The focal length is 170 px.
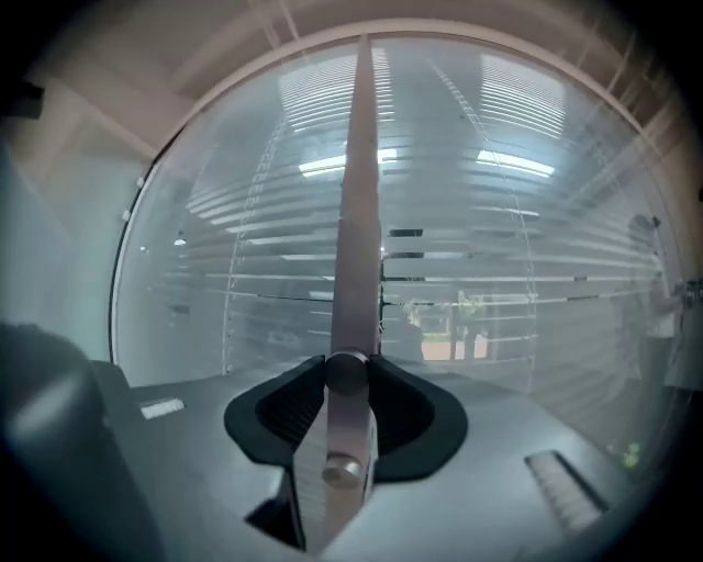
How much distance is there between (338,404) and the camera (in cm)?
9.6

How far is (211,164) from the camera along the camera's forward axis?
1.036 feet

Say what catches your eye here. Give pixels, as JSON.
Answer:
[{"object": "post", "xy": [357, 218]}, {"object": "small round knob", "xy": [347, 373]}, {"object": "slats", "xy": [495, 254]}]

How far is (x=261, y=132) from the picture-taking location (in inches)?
10.94

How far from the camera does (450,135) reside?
0.18 metres
